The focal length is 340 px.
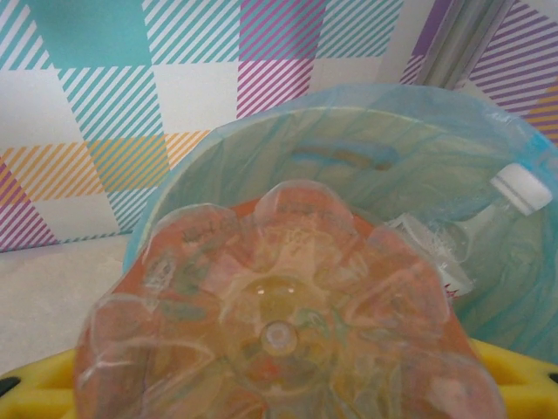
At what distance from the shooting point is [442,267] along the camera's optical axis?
0.229 metres

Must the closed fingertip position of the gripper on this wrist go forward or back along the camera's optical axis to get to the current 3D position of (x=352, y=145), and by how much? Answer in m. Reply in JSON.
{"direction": "forward", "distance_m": 0.160}

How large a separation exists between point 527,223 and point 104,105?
384mm

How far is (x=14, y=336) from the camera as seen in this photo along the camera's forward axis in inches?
15.89

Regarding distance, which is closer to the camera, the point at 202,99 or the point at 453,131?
the point at 453,131

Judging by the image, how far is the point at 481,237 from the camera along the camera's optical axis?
8.76 inches

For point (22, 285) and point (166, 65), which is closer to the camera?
point (166, 65)

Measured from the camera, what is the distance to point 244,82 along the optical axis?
0.383 m

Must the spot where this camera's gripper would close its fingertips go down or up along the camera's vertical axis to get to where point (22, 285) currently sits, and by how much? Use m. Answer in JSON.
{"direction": "down", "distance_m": 0.063}

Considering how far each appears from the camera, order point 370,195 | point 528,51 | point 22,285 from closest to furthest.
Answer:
point 370,195, point 528,51, point 22,285

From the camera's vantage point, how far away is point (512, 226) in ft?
0.690

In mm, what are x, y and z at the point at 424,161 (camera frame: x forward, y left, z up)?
(245, -107, 35)

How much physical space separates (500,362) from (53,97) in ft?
1.322

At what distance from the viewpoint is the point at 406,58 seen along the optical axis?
418 mm

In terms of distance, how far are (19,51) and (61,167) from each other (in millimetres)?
140

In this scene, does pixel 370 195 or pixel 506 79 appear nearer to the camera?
pixel 370 195

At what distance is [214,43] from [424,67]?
267 millimetres

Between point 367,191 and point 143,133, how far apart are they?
271 mm

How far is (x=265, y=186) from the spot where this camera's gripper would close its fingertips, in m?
0.156

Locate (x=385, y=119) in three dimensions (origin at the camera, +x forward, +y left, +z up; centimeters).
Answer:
(24.3, -7.9, 6.5)

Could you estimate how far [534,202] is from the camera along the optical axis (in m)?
0.194

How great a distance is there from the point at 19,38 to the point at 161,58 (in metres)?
0.116

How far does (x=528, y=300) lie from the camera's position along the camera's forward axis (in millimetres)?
206

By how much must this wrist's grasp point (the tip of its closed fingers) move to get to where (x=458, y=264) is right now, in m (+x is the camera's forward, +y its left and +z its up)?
(0.136, -0.122, -0.001)

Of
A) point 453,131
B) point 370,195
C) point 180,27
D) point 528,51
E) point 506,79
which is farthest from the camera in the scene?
point 506,79

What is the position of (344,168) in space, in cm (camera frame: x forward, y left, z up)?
(26.0, -5.3, 3.2)

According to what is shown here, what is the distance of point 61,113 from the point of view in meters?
0.351
